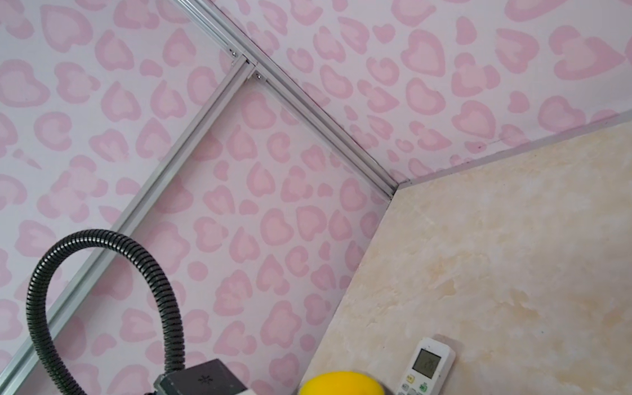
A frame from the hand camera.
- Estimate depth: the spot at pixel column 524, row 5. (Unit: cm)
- About 45.4 cm
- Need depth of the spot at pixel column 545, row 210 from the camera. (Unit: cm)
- About 45.2 cm
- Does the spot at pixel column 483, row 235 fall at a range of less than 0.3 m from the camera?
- No
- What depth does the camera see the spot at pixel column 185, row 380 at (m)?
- About 0.147 m
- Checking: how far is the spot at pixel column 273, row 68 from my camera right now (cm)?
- About 79.4 cm
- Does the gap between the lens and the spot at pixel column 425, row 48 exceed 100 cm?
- No
